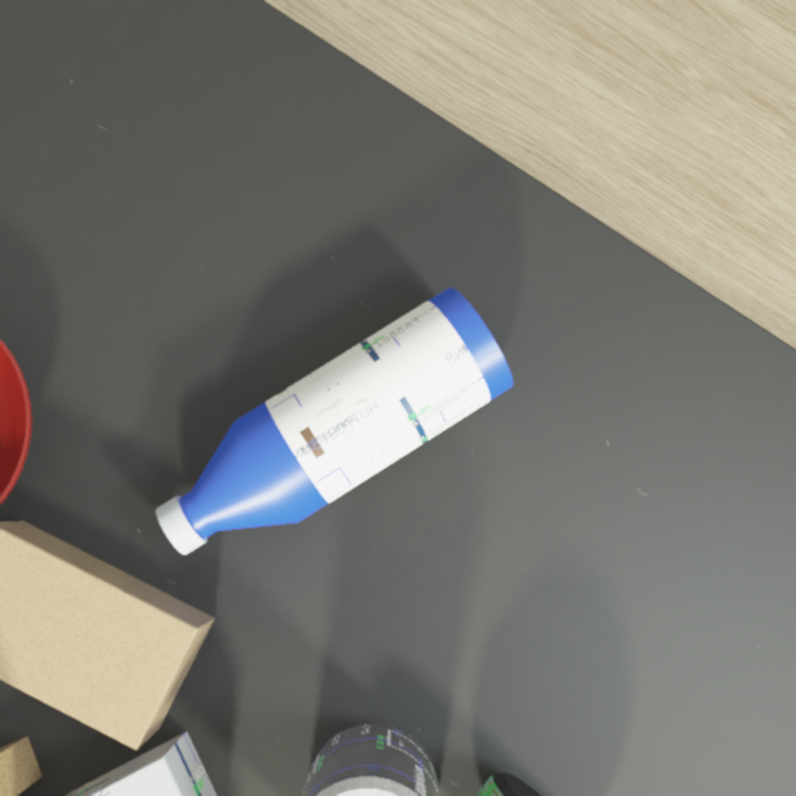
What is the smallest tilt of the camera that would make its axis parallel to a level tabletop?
83 degrees

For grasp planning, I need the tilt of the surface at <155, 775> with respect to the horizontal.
0 degrees

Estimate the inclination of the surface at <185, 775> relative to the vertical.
0 degrees

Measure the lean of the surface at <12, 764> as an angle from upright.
0 degrees

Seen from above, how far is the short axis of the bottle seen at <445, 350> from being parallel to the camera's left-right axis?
56 degrees

